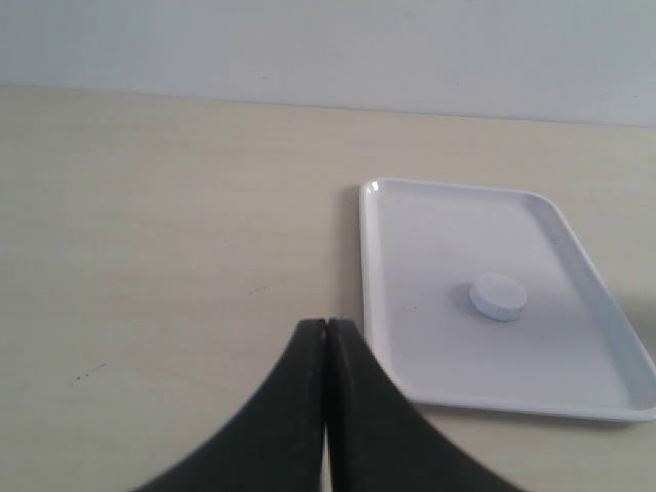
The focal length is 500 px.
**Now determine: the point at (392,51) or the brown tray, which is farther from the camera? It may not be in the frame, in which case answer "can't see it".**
can't see it

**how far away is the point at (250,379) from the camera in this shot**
About 30.0 centimeters

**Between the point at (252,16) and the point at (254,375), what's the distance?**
About 42.7 centimeters

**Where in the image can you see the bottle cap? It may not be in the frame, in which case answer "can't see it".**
(499,295)

